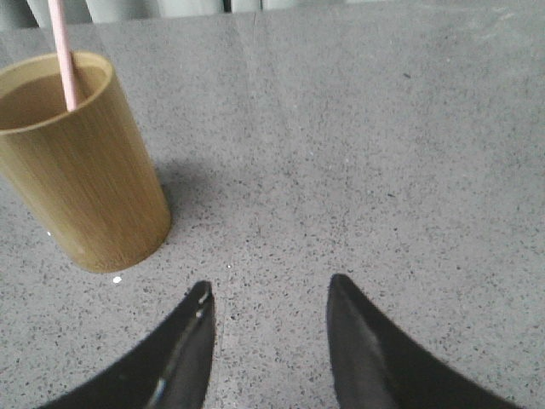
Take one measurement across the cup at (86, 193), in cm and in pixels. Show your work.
Actual size ≈ 14.5 cm
Edge pixels: (32, 59), (117, 269)
Size in pixels = √((117 − 32)² + (269 − 59)²) = 227 px
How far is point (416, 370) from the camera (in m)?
0.070
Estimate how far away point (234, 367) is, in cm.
24.7
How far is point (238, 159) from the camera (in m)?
0.371
